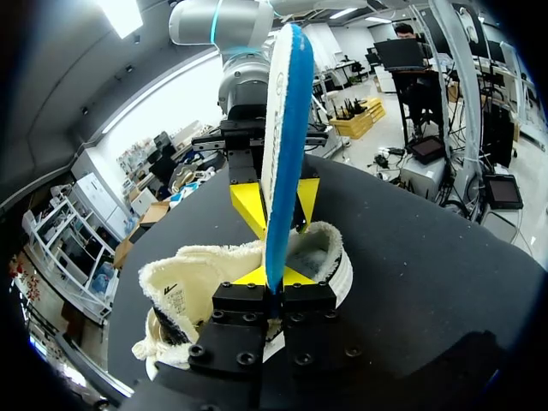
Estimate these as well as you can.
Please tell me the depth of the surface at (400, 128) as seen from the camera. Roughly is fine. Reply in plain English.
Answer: Looks like 1.7 m.
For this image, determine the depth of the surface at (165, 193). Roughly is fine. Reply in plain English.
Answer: 3.8 m from the camera.
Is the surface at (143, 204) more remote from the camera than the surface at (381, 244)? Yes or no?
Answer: yes
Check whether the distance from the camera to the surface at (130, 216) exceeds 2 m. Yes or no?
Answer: yes
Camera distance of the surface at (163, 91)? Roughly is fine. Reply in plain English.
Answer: Somewhere near 3.2 m.
